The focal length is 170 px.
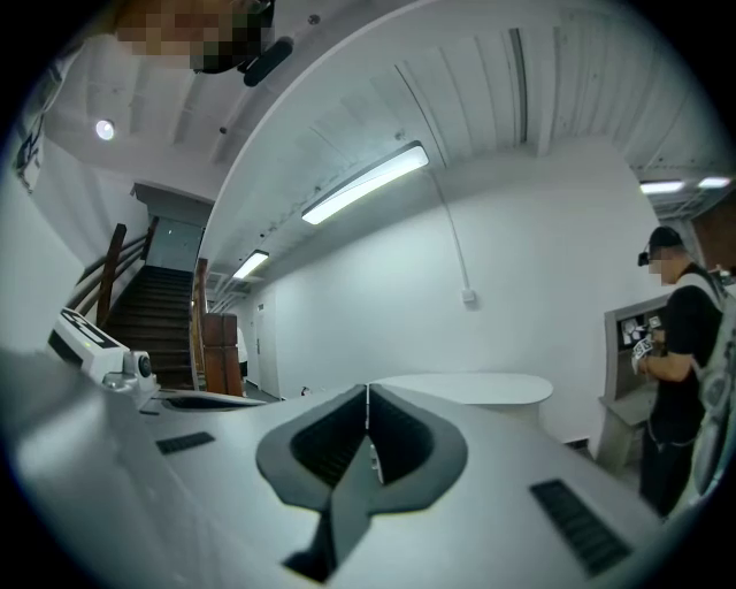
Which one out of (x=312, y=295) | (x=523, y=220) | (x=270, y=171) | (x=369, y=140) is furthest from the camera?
(x=312, y=295)

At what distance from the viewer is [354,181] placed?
1.143m

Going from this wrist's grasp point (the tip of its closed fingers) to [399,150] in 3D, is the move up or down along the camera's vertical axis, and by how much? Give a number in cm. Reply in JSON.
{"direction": "up", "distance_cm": 99.9}

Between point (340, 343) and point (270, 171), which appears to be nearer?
point (270, 171)

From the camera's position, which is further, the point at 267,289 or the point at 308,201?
the point at 267,289

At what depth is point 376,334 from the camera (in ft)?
5.412

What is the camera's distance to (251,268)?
244.4cm

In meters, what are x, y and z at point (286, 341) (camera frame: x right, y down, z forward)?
(-1.317, 0.730, 2.566)

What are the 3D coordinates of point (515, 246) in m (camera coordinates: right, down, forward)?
(1.079, -0.359, 1.046)

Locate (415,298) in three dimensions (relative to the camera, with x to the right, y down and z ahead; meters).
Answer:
(0.393, 0.030, 1.472)

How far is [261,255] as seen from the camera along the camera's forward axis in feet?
6.890

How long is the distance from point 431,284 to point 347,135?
136.8 centimetres

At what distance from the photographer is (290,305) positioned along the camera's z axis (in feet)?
8.501

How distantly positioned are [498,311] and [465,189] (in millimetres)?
1075

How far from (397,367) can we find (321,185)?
74.20 inches

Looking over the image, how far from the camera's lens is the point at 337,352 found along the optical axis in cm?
191.6

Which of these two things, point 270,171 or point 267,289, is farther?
point 267,289

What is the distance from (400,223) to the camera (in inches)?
64.10

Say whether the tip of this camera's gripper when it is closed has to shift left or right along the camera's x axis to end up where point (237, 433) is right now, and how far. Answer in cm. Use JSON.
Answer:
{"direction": "left", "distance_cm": 4.0}

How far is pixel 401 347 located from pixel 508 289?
977 mm

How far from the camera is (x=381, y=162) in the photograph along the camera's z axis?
1.010m

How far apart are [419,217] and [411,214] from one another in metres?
0.097

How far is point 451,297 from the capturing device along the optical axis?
1302 mm

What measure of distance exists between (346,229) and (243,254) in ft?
6.412

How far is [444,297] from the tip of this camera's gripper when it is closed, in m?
1.365

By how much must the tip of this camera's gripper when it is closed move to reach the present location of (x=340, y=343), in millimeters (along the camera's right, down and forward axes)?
(-319, 489, 1795)

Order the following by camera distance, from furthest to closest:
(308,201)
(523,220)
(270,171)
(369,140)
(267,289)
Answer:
1. (267,289)
2. (308,201)
3. (270,171)
4. (369,140)
5. (523,220)
